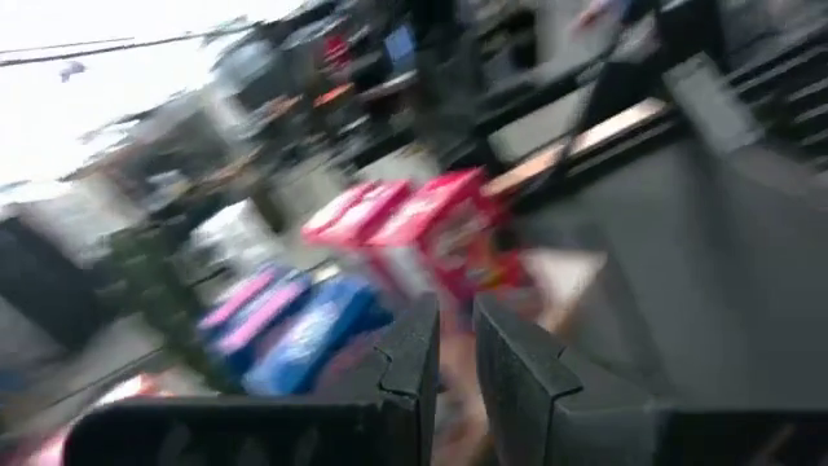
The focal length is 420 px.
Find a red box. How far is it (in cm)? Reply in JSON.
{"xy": [329, 214], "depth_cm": 36.1}
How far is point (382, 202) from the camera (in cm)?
31.6
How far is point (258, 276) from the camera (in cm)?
32.0
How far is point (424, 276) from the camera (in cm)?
27.3
